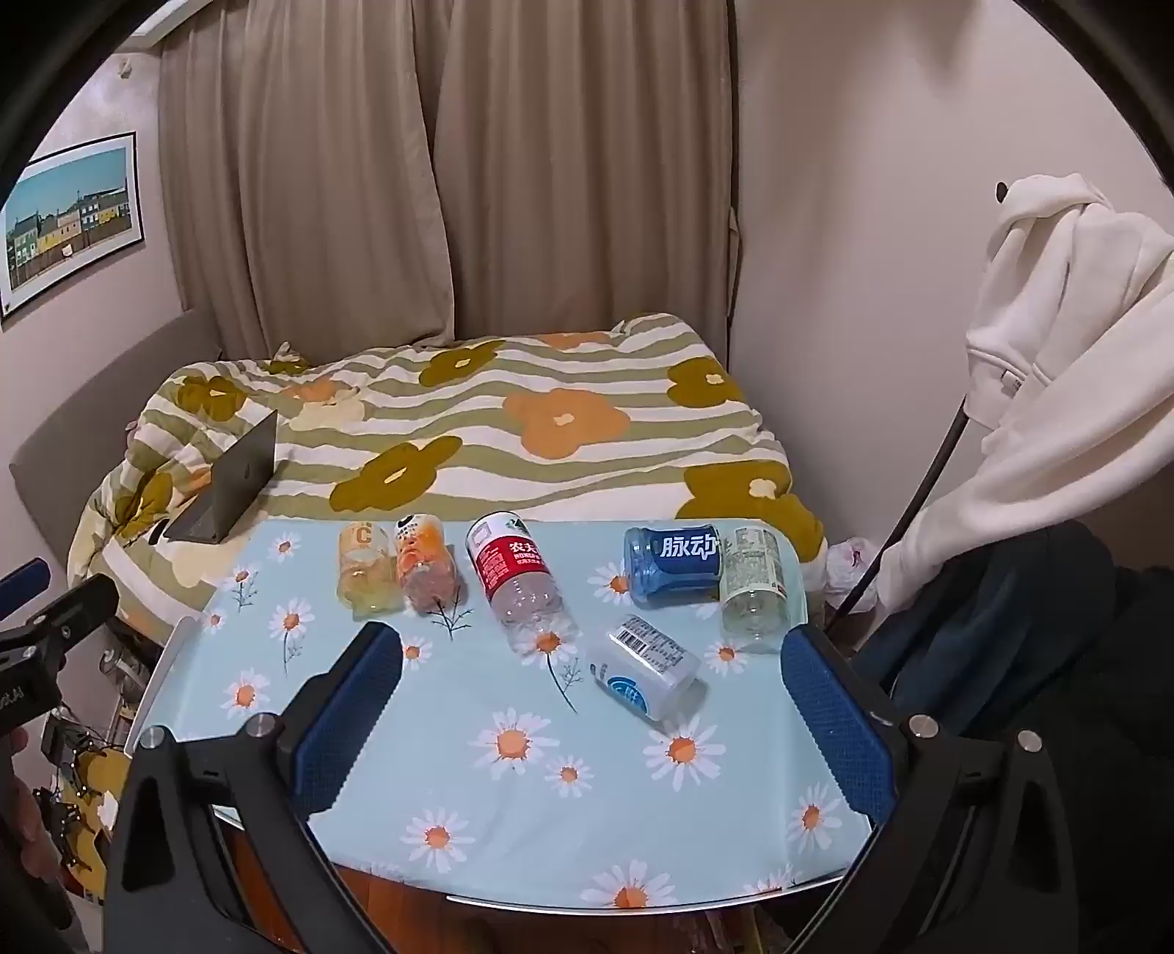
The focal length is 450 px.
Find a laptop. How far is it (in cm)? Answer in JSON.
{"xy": [242, 472], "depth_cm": 79.3}
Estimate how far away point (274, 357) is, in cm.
149.9
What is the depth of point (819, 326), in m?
0.904
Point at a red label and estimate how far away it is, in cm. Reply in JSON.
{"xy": [503, 558], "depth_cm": 39.7}
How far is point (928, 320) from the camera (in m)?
0.545
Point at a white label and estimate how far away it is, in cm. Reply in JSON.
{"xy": [752, 564], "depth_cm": 38.0}
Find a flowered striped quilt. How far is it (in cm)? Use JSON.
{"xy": [625, 422], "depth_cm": 100.9}
